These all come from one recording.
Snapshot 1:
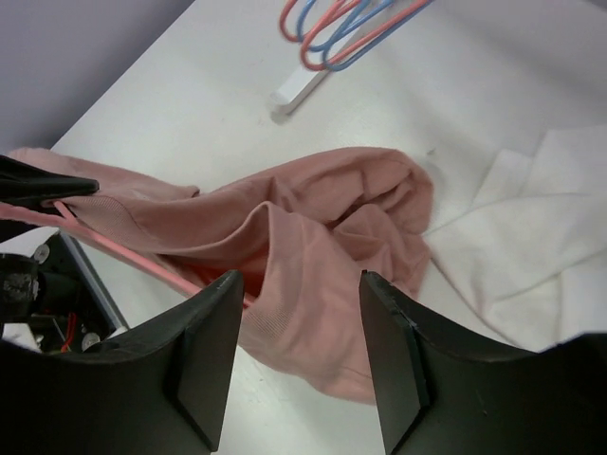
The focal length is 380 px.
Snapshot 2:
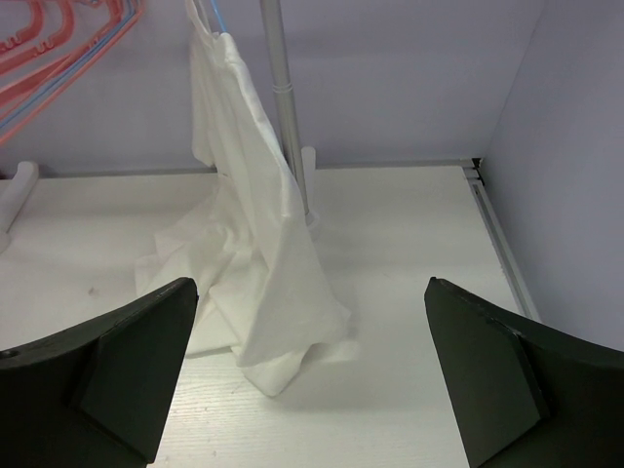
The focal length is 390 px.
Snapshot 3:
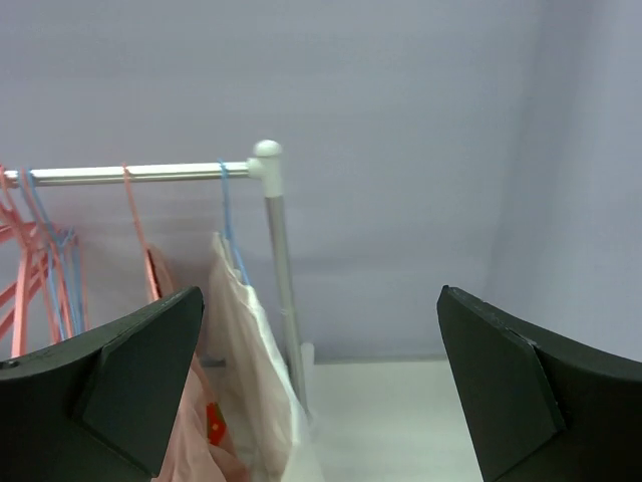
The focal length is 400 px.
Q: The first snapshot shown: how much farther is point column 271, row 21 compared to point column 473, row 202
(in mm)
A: 150 mm
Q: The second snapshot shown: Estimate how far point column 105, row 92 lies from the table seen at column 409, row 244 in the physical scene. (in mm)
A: 562 mm
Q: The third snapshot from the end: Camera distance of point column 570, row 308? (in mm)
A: 349 mm
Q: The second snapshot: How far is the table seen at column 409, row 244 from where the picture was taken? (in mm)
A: 612 mm
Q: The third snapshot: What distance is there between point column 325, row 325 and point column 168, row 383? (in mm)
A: 687 mm
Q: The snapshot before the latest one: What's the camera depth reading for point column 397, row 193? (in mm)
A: 687 mm
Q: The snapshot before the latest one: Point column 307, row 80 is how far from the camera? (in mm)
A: 628 mm
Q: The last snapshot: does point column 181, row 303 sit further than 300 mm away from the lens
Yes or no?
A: no
